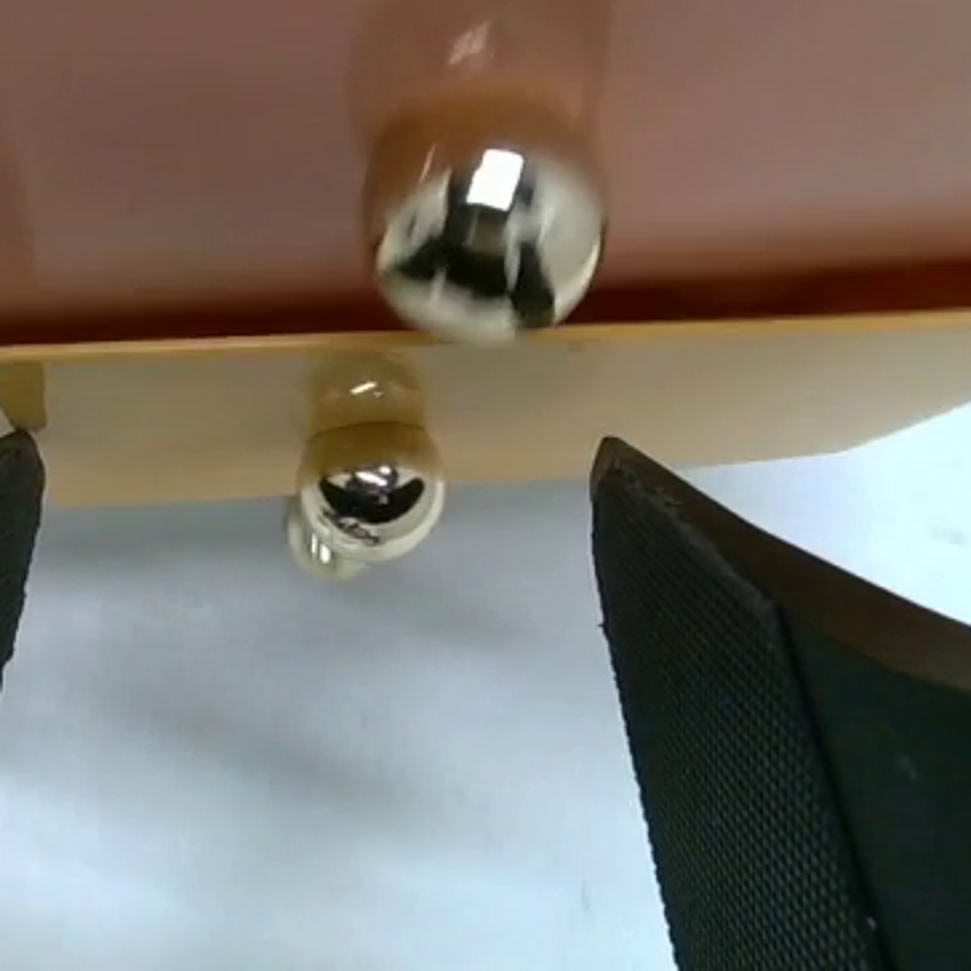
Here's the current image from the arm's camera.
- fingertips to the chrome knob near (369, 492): 1.0 centimeters.
